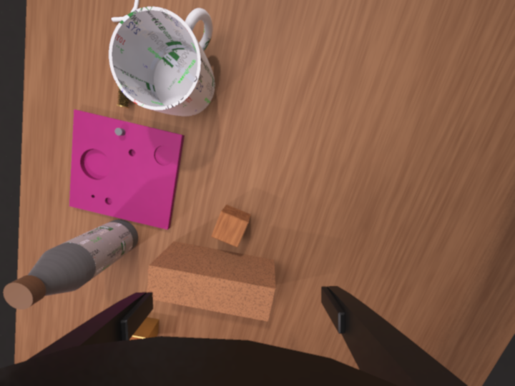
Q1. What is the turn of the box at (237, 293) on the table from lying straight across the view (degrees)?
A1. 10

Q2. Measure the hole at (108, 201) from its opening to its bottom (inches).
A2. 0.2

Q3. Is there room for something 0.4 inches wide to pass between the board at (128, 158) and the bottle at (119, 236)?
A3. Nope.

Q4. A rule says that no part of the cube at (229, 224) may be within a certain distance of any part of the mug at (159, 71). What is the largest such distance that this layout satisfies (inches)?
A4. 5.4

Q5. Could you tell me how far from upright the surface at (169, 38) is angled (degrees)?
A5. 5

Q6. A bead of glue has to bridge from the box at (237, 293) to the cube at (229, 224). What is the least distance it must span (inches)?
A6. 1.2

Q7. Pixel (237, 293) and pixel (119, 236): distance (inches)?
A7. 7.7

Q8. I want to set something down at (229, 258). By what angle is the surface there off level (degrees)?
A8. 90

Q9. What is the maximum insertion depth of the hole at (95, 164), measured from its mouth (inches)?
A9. 0.3

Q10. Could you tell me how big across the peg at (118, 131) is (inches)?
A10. 0.4

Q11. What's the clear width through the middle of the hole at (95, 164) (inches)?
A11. 1.9

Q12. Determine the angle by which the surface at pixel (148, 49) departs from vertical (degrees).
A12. 4

